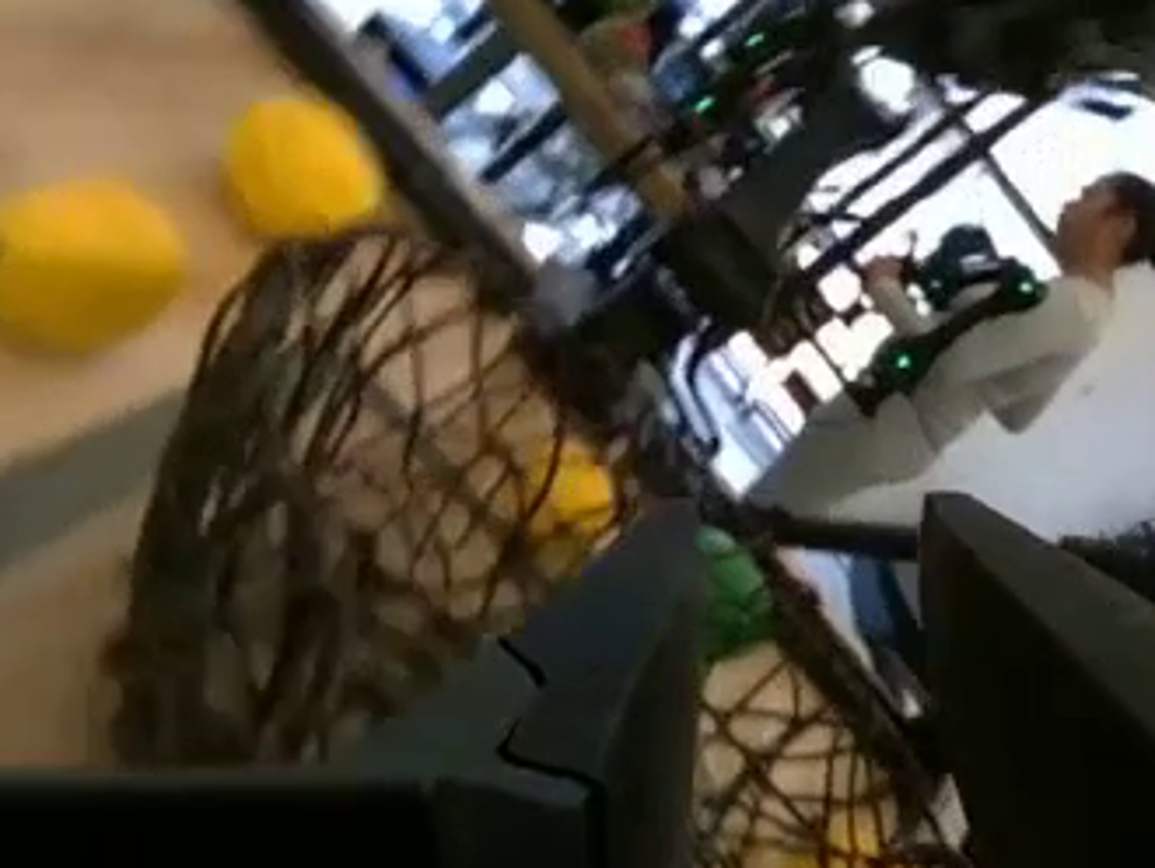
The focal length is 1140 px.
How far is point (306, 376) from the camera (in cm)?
36.8
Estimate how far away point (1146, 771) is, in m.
0.06
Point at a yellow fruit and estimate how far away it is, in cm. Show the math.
Position in the image: (82, 253)
Edge pixels: (7, 332), (143, 196)
Apparent span = sqrt((143 - 7)^2 + (332 - 196)^2) = 192 px
True span: about 6.0 cm
Depth = focal length * true span / apparent span = 1140 * 6.0 / 192 = 35.6 cm
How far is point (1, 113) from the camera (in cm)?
42.2
